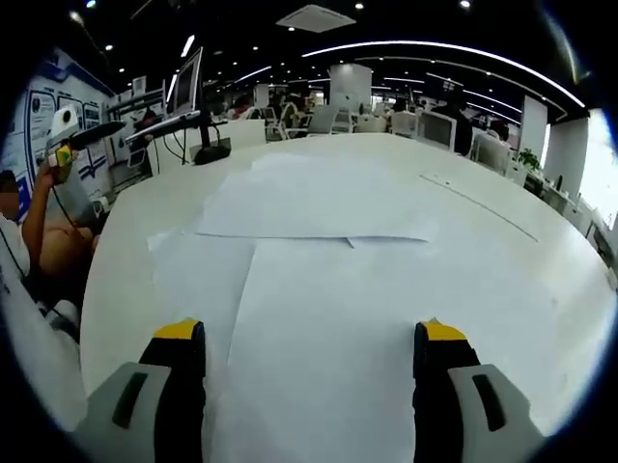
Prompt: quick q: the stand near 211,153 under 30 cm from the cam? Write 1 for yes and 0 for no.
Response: 0

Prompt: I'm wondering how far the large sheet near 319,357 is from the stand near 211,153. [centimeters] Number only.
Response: 50.4

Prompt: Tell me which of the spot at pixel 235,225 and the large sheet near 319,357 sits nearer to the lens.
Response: large sheet near 319,357

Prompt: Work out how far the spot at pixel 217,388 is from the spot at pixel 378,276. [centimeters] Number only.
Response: 13.7

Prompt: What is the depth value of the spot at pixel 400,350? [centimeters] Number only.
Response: 9.9

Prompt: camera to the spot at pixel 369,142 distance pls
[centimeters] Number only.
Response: 63.3

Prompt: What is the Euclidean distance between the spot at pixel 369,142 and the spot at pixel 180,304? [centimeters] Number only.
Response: 70.0

